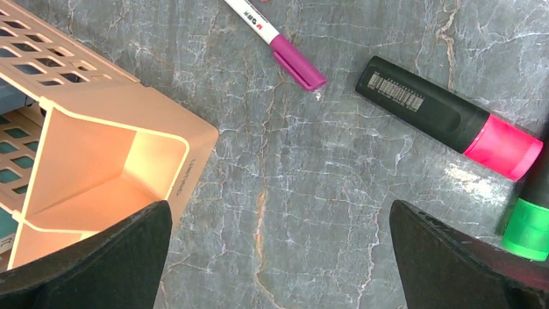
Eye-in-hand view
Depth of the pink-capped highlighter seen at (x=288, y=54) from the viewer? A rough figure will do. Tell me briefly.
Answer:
I'd estimate 0.24 meters.
